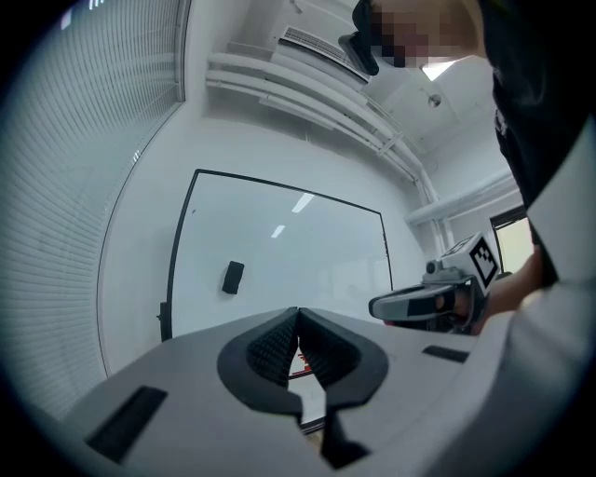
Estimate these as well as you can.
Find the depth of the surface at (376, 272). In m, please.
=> It's roughly 0.824 meters from the lens.
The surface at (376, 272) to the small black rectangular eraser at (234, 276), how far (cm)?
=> Around 82.1 centimeters.
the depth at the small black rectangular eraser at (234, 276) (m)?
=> It's 0.478 meters away.
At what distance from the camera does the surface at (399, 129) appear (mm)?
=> Estimated at 1421 millimeters.
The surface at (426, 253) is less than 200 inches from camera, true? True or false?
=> True.
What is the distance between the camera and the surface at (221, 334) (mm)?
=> It's 62 millimeters away.
